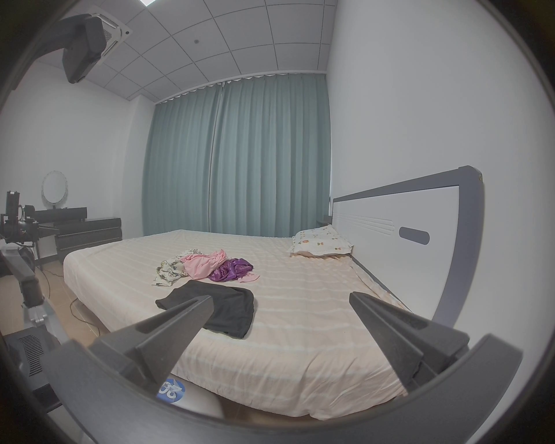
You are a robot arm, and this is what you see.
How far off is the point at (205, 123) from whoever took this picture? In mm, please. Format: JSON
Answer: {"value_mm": 1984}
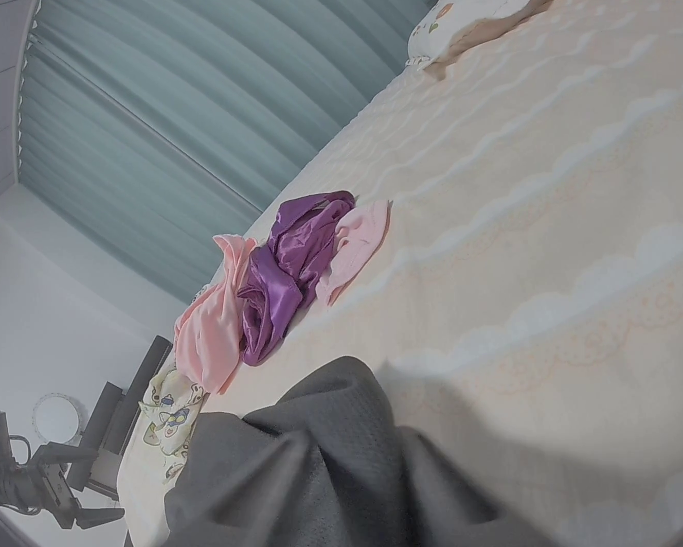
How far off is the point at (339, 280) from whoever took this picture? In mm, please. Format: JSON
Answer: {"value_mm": 227}
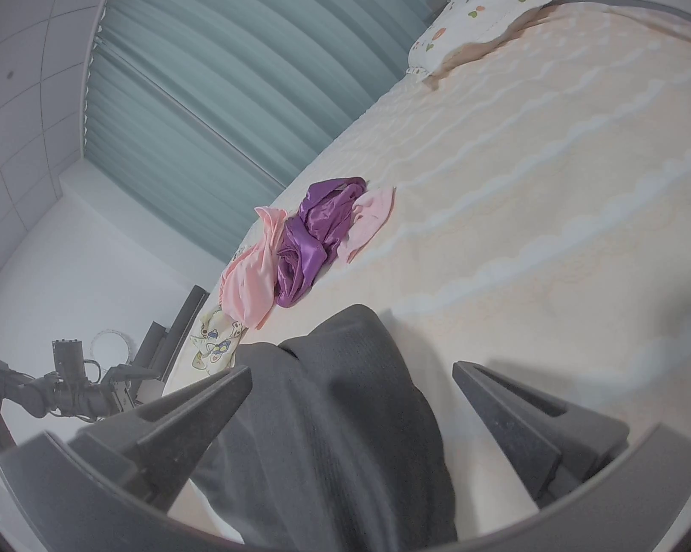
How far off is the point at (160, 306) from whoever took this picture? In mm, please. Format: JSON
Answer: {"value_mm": 2142}
